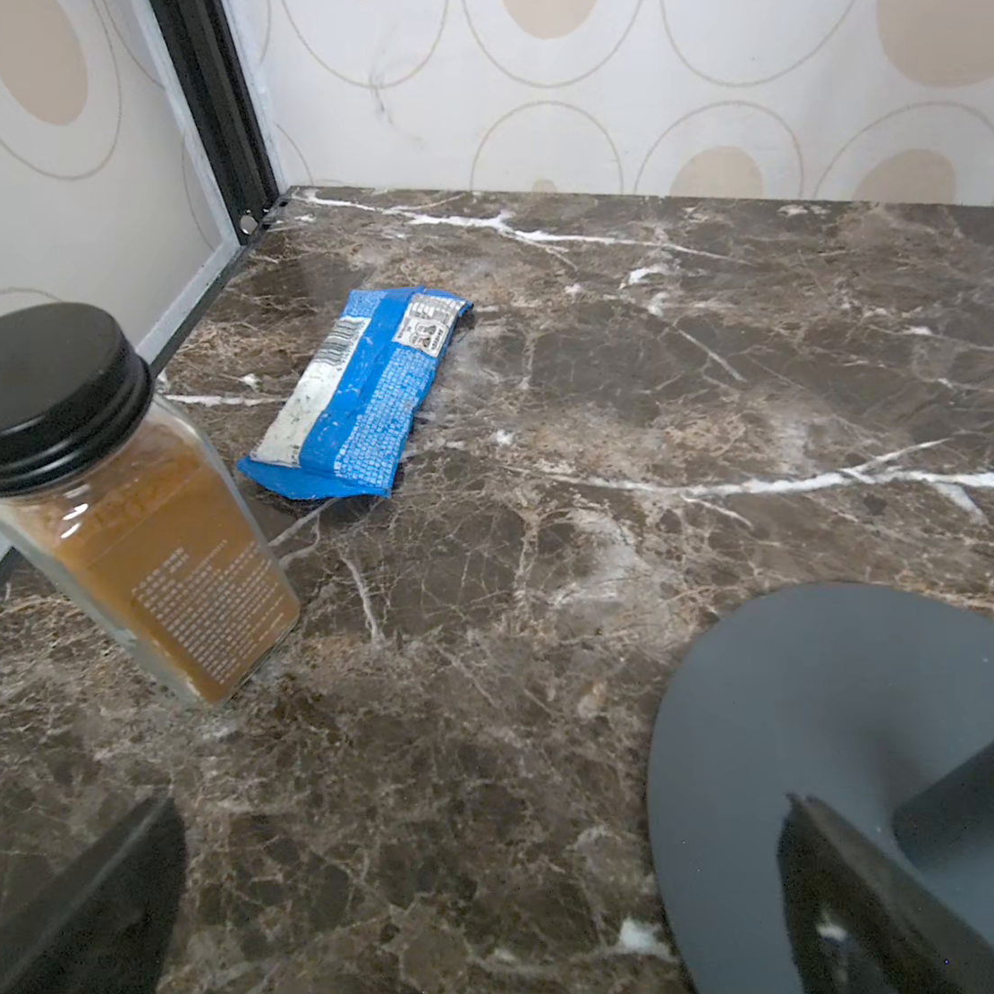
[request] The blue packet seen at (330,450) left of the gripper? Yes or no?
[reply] Yes.
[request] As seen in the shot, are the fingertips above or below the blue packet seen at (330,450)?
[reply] Below.
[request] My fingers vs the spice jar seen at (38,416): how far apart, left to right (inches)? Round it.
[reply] left: 3
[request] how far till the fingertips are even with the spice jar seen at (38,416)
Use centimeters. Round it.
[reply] 4
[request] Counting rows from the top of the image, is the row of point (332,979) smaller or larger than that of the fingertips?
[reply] Larger.
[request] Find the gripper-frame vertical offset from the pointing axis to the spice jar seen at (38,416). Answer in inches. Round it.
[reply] up: 2
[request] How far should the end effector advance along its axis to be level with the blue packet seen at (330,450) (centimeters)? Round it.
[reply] 15
